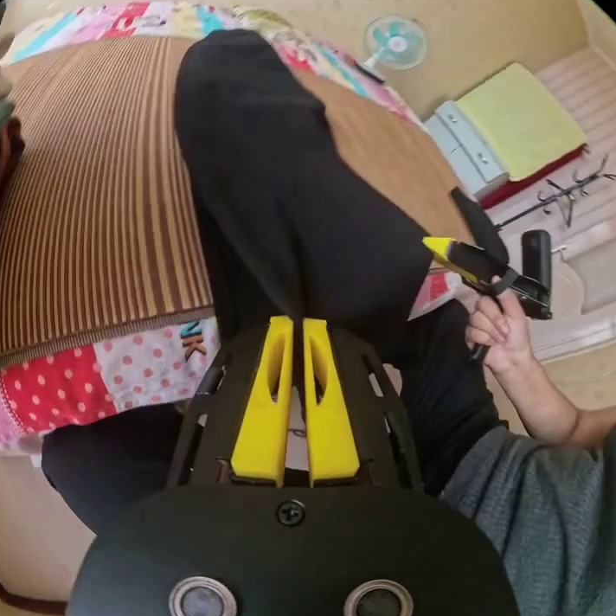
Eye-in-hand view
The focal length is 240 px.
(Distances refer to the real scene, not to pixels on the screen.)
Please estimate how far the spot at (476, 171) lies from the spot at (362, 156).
1.9 meters
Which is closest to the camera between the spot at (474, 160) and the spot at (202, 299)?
the spot at (202, 299)
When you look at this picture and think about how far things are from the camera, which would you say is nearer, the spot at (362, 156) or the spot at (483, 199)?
the spot at (362, 156)
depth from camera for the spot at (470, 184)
1.8 meters
